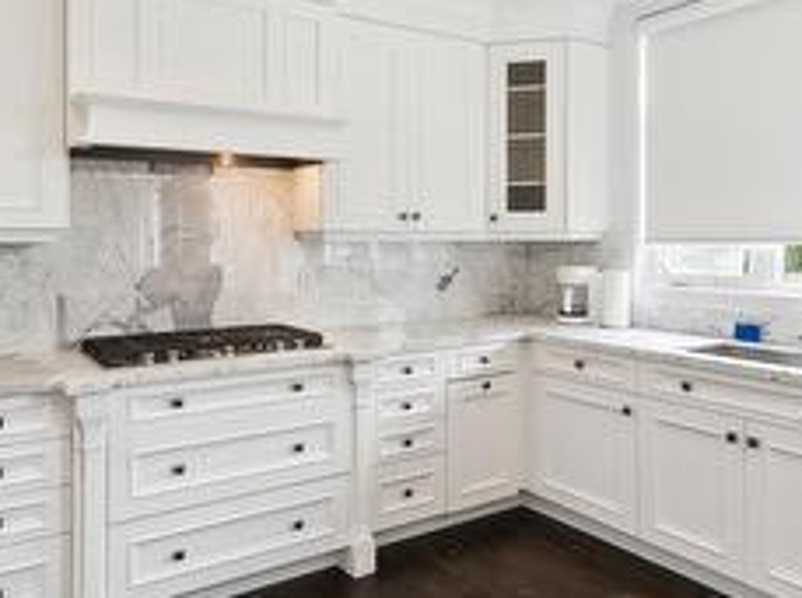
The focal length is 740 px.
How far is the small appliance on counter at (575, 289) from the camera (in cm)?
378.9
